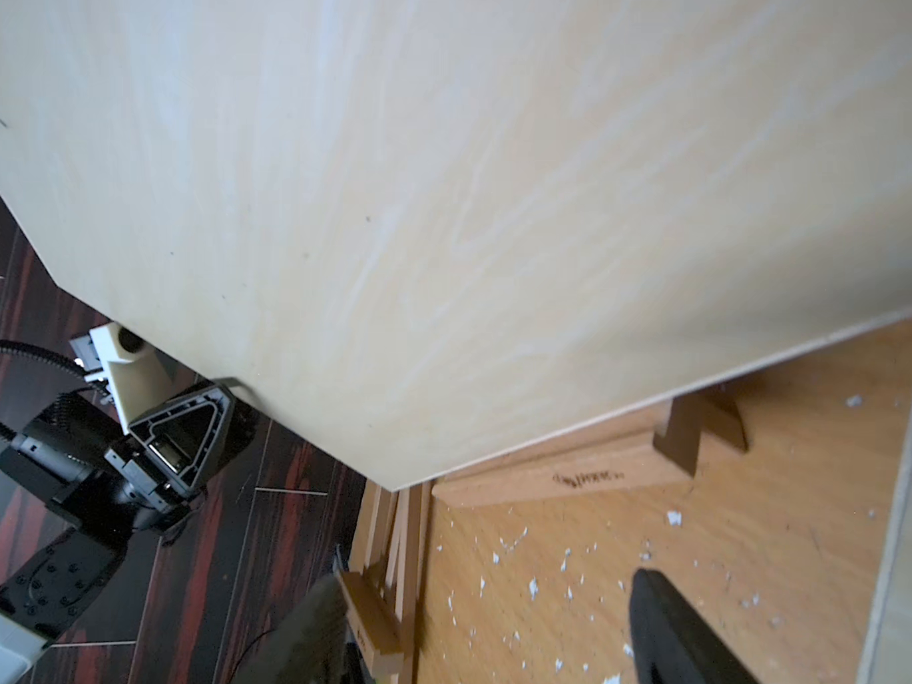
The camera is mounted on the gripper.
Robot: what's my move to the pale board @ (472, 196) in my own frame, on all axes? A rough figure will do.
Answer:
1 cm to the left, 7 cm up, 6 cm forward
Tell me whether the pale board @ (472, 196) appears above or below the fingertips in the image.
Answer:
above
